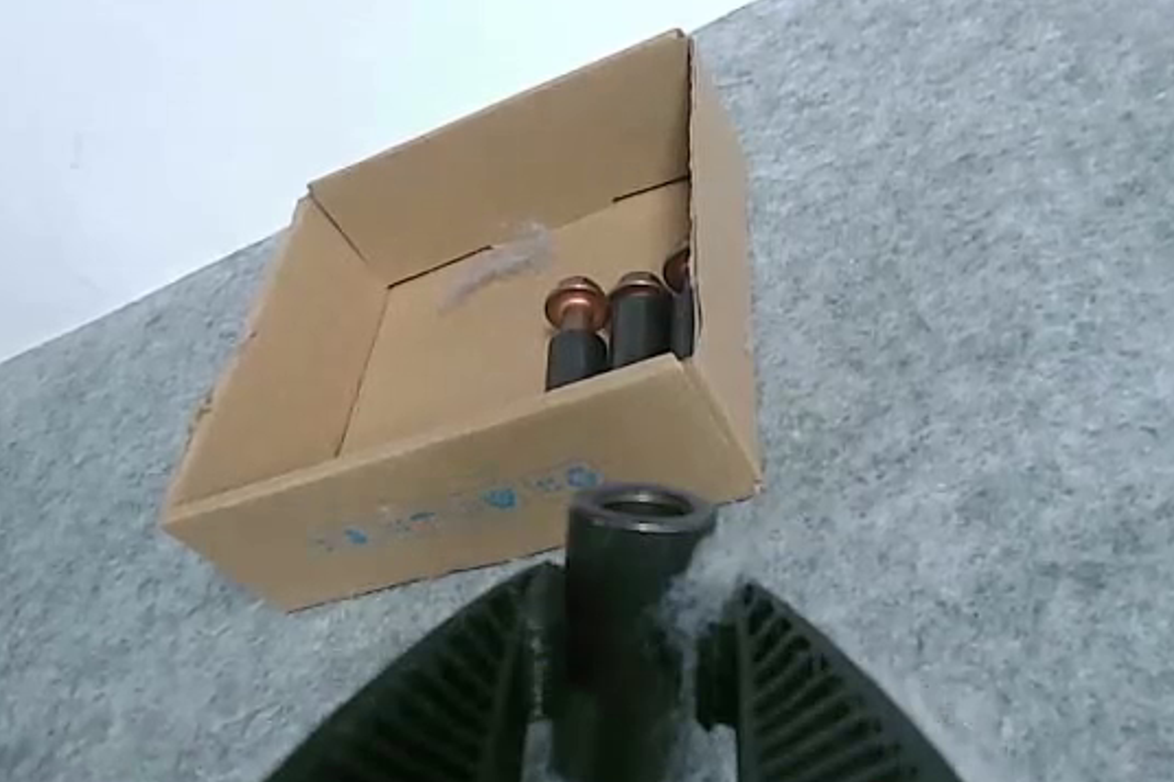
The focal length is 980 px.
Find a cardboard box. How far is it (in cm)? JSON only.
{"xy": [386, 406], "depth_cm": 33.2}
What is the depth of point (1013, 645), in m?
0.187
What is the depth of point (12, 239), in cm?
45.5
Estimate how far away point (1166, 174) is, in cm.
24.5
